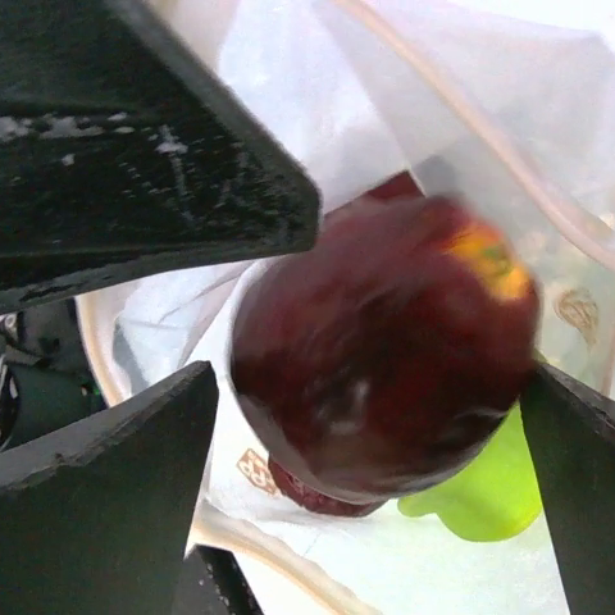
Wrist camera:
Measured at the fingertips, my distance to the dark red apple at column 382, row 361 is 31 millimetres.
